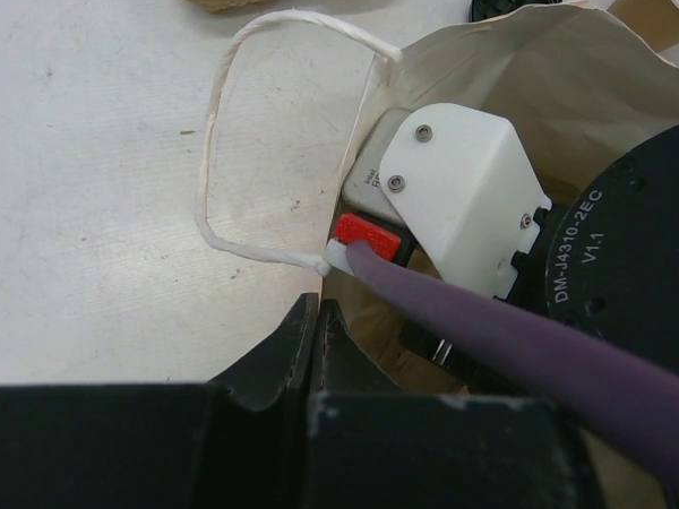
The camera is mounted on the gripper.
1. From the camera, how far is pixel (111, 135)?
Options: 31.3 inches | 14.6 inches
14.6 inches
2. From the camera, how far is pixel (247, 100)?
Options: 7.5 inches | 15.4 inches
15.4 inches
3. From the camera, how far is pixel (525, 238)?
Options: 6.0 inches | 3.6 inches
6.0 inches
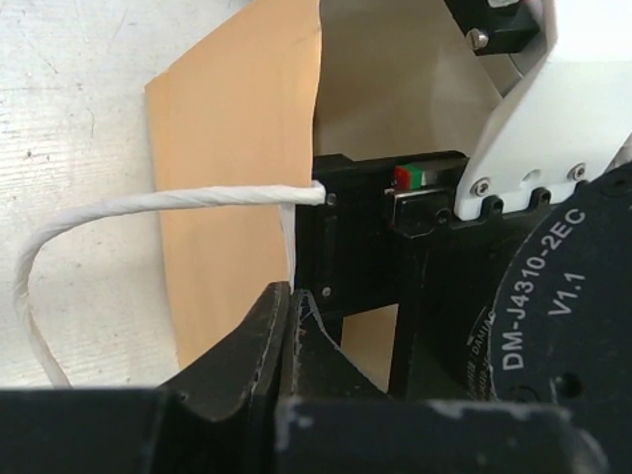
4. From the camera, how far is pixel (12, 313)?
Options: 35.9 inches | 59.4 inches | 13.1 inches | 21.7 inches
13.1 inches
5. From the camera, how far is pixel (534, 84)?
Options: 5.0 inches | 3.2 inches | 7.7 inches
5.0 inches
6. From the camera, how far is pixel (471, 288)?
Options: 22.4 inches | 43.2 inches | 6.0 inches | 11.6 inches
6.0 inches
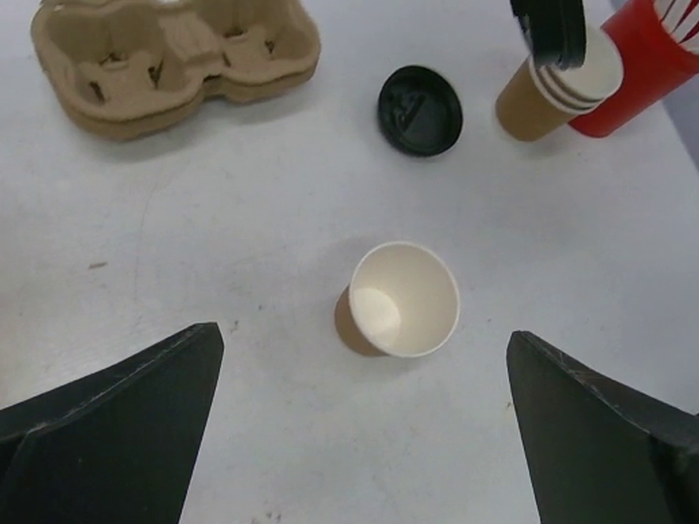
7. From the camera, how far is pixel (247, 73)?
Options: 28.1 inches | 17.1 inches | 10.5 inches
17.1 inches
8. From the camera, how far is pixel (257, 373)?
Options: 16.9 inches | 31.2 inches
16.9 inches
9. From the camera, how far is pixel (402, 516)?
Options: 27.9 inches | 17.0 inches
17.0 inches
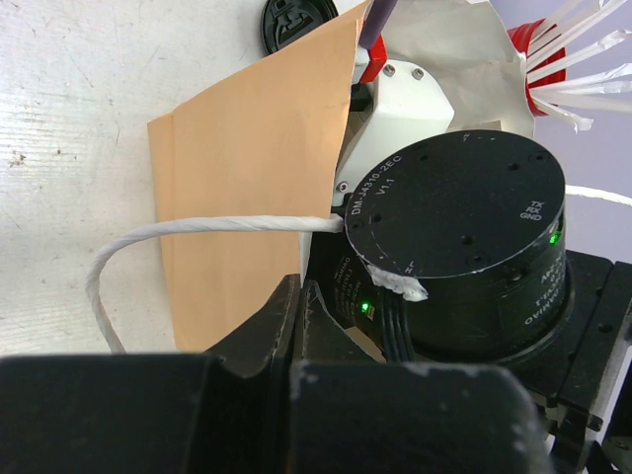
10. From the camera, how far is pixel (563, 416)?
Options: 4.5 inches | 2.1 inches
4.5 inches
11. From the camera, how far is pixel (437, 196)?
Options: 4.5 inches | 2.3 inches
4.5 inches
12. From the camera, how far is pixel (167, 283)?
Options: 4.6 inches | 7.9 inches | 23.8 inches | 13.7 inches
13.7 inches
